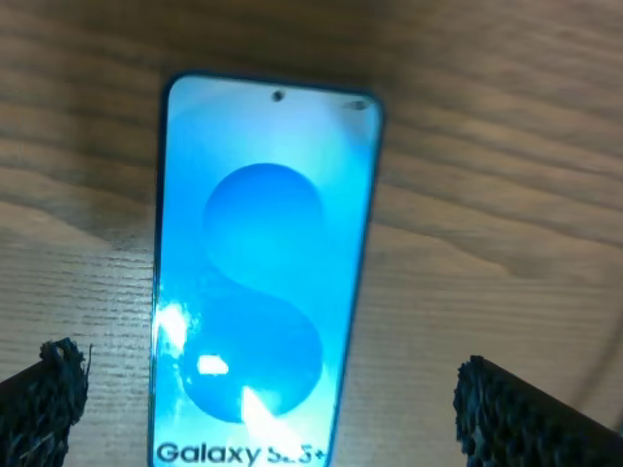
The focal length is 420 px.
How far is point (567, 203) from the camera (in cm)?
17.4
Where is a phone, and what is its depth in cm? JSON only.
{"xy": [271, 143], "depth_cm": 14.3}
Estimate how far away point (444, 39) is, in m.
0.152
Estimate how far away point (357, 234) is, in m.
0.154
